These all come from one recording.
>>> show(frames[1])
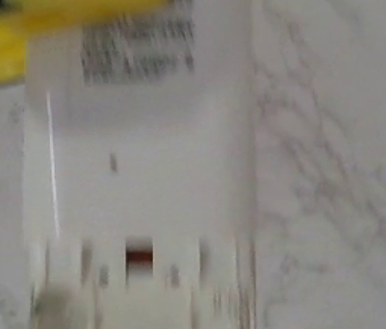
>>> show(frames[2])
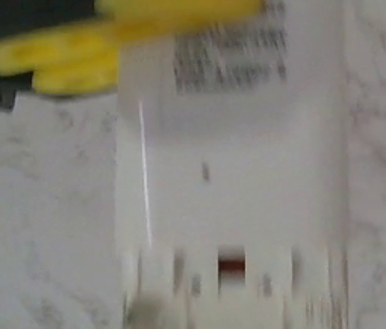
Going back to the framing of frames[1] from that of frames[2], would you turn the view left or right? right
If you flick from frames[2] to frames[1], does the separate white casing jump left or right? left
